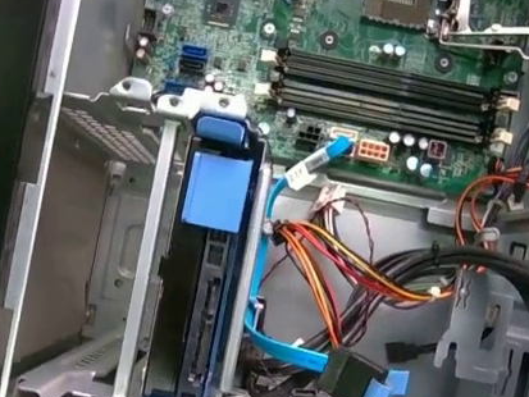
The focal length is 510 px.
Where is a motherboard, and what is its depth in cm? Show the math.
Pixel: (324, 36)
Edges: (138, 35), (518, 81)
Span in the image = sqrt((518 - 138)**2 + (81 - 35)**2) = 383 px
True span ~ 24.3 cm
Depth = focal length * true span / span in the image = 510 * 24.3 / 383 = 32.4 cm
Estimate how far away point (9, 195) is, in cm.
17.1
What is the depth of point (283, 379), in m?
0.280
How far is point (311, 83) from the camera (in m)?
0.320
